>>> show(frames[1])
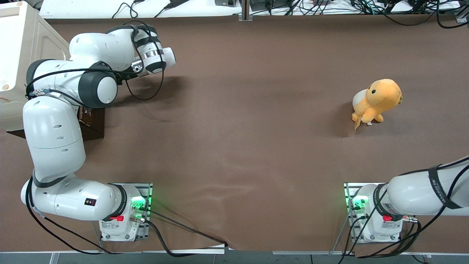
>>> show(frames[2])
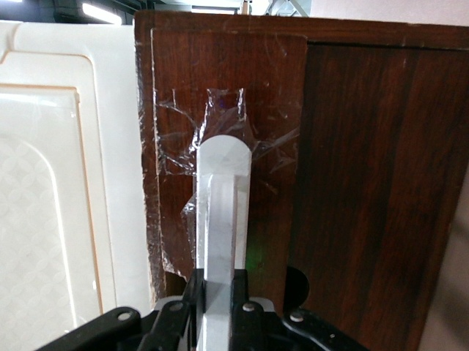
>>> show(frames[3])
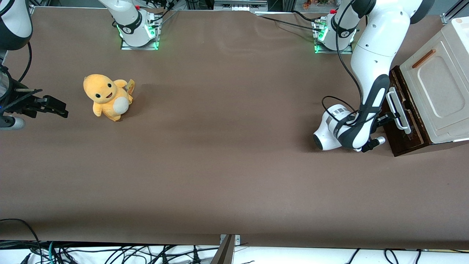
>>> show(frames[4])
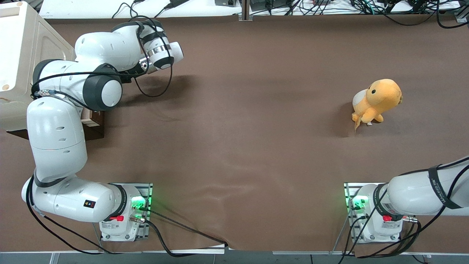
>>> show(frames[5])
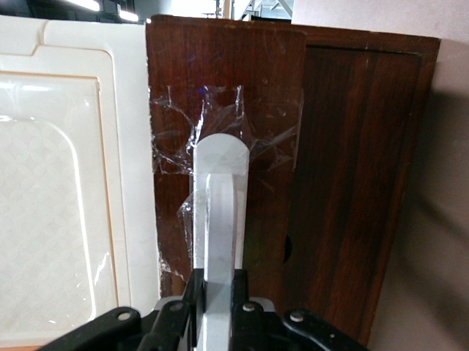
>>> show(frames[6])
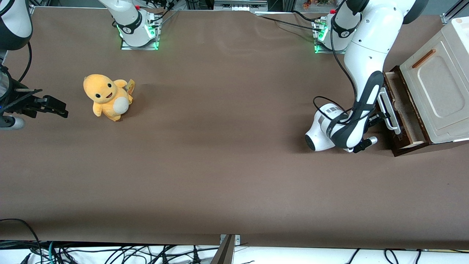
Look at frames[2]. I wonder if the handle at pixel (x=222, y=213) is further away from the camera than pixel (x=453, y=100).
no
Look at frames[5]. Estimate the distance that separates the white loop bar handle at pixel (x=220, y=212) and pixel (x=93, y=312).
~8.9 in
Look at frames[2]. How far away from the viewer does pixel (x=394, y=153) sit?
About 7.1 in.
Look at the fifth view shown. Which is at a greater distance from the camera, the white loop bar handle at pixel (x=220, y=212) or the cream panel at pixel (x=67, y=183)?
The cream panel is the farther one.
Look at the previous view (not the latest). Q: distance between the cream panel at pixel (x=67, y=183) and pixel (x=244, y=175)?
Looks like 6.6 in.
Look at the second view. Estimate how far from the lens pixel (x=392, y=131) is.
I'd estimate 6.9 in.
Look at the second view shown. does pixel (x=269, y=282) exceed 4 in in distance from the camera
yes
